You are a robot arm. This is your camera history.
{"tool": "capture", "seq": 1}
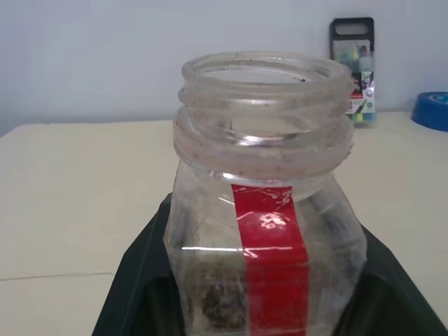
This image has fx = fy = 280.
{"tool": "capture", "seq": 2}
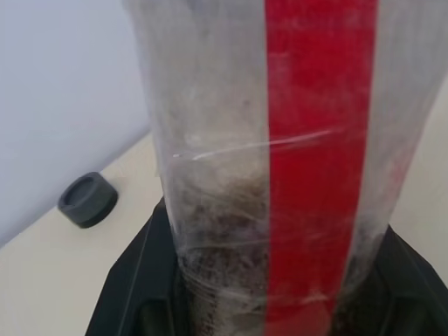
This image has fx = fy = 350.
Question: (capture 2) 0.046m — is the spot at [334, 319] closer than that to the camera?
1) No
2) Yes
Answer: 1) No

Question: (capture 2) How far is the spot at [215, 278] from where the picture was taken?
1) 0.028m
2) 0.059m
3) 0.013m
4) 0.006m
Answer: 2) 0.059m

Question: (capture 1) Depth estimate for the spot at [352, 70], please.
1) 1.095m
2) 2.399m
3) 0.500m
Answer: 3) 0.500m

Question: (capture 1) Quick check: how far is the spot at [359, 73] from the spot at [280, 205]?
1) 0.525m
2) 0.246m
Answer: 1) 0.525m

